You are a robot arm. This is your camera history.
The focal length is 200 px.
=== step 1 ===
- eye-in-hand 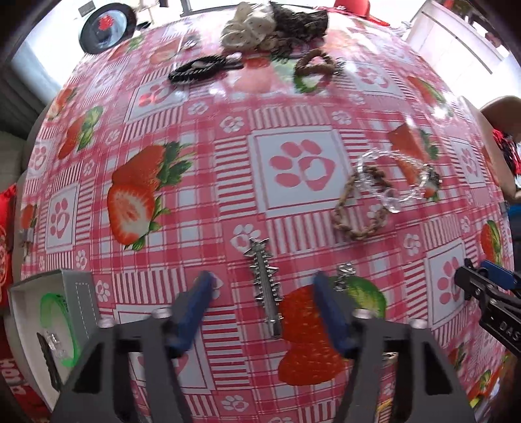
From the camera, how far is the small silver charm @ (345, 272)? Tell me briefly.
Somewhere near 12.5 centimeters.
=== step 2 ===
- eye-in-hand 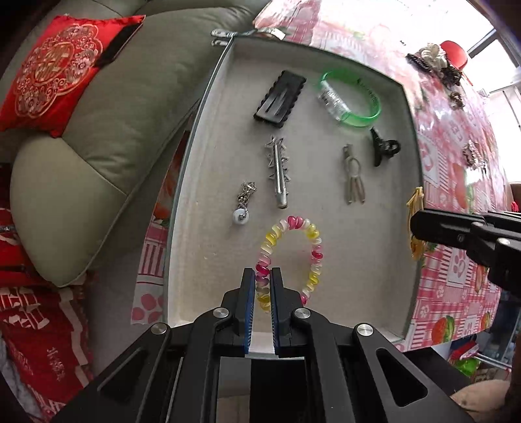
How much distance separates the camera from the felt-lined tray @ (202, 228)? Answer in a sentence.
It's roughly 15.6 centimeters from the lens.
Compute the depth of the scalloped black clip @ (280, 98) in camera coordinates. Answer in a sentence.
I'd estimate 16.6 centimeters.
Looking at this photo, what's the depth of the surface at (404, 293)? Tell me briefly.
Depth: 15.1 centimeters.
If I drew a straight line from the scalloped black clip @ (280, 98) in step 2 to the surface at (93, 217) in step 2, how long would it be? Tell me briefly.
About 34.0 centimeters apart.
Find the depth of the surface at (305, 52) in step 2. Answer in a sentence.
Its depth is about 15.9 centimeters.
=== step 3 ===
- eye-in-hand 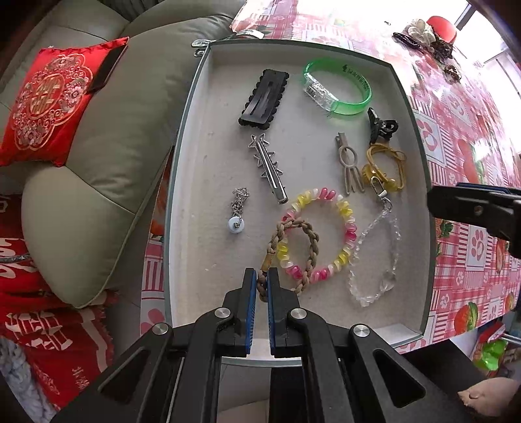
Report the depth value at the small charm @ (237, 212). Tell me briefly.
About 15.6 centimeters.
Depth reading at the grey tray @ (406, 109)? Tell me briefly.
Close to 14.3 centimeters.
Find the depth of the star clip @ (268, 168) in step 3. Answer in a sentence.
The camera is 15.5 centimeters from the star clip @ (268, 168) in step 3.
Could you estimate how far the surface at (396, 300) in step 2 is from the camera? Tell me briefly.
Close to 16.0 centimeters.
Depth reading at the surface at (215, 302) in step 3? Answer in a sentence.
It's roughly 15.1 centimeters from the lens.
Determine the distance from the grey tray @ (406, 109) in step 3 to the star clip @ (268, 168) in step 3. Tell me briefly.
Just about 16.2 centimeters.
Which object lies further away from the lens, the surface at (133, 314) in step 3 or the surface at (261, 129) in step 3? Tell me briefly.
The surface at (133, 314) in step 3, I'd say.
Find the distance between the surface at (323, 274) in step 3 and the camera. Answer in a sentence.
That's 14.7 centimeters.
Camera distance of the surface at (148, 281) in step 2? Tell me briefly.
13.2 centimeters.
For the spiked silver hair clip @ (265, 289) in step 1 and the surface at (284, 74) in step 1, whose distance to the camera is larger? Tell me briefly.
The surface at (284, 74) in step 1.
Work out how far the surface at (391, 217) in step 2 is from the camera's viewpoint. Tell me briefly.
About 17.3 centimeters from the camera.
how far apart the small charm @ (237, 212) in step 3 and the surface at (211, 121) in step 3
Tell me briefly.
Best guess: 9.2 centimeters.
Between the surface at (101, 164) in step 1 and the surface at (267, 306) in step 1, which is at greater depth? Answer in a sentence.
I think the surface at (101, 164) in step 1.
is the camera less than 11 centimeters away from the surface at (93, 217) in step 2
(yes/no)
no
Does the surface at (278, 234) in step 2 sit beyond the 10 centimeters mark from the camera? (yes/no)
yes
